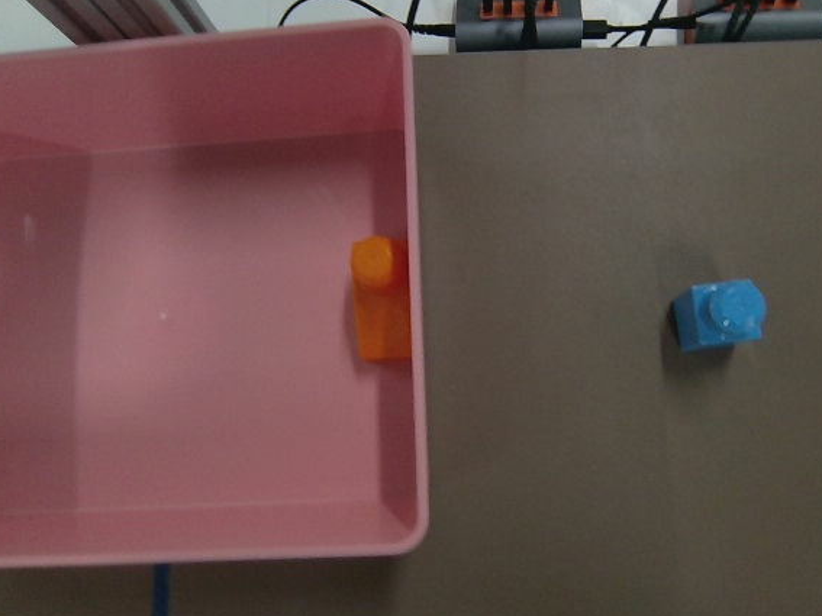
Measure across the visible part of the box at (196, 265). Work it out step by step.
Real size ≈ 23.8 cm
Edge pixels: (189, 37), (206, 558)
Size in pixels = √((206 - 189)² + (558 - 37)²) = 521 px
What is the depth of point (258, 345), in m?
0.394
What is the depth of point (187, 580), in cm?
37.8
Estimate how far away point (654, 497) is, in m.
0.369
